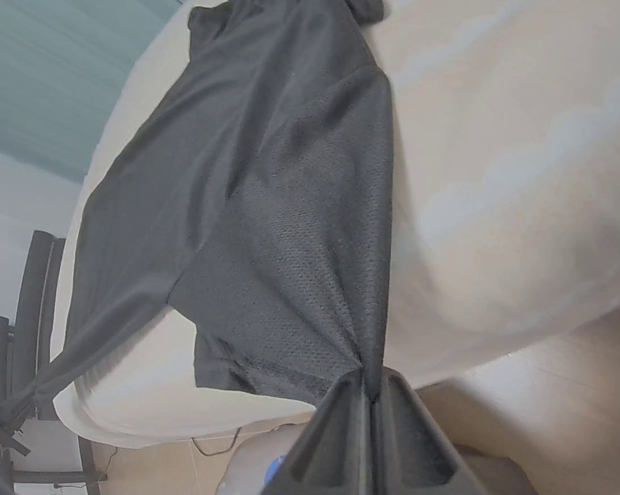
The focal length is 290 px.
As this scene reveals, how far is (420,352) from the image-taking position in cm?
13.1

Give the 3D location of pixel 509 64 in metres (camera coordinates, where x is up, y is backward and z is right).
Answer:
(0.078, -0.093, 0.083)

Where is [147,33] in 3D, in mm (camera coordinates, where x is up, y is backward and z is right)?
(1146, -1310, -955)

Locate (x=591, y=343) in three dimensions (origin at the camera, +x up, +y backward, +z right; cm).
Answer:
(-16.0, -31.1, 41.3)

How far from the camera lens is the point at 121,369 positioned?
0.26 metres

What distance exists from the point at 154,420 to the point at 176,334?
0.469 feet

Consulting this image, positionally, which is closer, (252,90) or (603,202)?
(603,202)

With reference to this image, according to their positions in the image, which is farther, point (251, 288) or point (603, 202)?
point (251, 288)

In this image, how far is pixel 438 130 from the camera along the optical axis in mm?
110

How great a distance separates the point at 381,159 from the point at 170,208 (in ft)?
0.69

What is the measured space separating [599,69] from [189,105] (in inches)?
14.18

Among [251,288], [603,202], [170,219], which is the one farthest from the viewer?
[170,219]

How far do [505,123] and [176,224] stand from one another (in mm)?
232

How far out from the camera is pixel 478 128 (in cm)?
9.8

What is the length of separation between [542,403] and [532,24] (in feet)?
1.62

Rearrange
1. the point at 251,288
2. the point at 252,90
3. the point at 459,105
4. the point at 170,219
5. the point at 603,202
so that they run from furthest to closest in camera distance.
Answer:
the point at 170,219
the point at 252,90
the point at 251,288
the point at 459,105
the point at 603,202

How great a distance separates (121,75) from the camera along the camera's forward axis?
4.935 feet

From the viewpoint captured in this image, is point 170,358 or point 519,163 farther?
point 170,358

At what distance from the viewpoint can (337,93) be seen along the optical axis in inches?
5.23

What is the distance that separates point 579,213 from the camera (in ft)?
0.25

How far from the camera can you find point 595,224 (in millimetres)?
75

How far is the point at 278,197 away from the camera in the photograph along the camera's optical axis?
0.463 ft

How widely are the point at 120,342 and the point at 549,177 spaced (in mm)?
344
